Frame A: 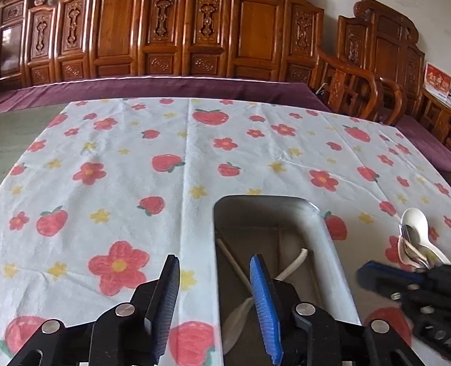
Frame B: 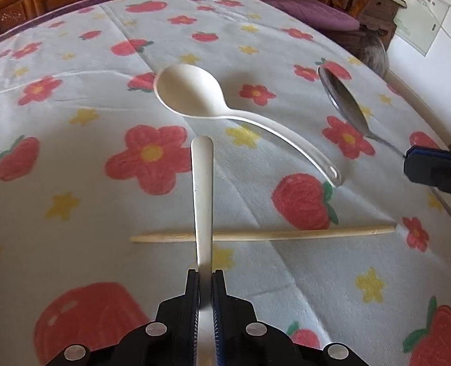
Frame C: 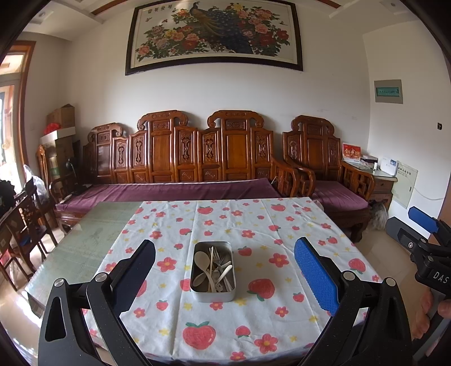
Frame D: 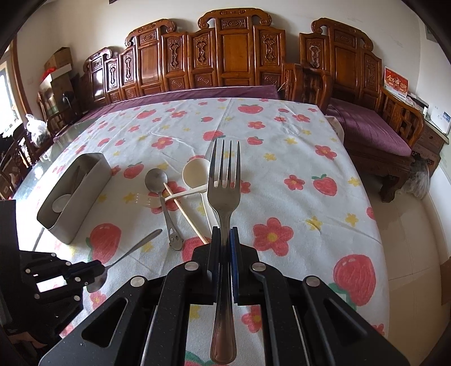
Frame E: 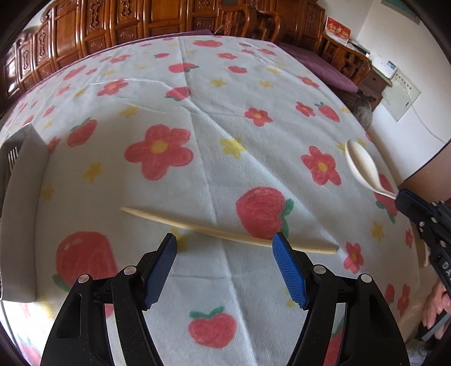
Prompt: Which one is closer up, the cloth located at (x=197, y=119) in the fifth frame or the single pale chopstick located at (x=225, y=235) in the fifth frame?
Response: single pale chopstick

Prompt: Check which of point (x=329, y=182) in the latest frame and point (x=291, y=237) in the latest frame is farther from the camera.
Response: point (x=329, y=182) in the latest frame

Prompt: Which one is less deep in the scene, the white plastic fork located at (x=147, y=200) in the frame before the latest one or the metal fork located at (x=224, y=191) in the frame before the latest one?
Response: metal fork

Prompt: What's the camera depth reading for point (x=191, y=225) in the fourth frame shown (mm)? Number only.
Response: 238

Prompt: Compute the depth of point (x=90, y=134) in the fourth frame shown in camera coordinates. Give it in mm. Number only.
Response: 541

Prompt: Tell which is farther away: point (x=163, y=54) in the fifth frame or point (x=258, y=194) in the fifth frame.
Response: point (x=163, y=54) in the fifth frame

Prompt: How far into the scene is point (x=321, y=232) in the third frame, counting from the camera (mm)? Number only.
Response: 675

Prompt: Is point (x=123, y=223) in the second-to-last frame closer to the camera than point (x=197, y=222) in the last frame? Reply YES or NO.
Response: NO

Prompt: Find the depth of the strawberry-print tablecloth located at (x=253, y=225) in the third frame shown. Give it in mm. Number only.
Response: 753

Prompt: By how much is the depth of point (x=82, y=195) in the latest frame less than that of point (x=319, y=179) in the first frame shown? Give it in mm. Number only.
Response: 289

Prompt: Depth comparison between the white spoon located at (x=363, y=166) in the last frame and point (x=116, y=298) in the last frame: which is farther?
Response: white spoon located at (x=363, y=166) in the last frame

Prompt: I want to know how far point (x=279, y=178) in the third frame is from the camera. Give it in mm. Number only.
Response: 1369

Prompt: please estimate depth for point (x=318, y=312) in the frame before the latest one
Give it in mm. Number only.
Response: 47

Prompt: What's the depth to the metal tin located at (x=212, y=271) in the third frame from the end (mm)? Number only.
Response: 491

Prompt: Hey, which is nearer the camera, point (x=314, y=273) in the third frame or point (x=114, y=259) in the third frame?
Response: point (x=314, y=273) in the third frame

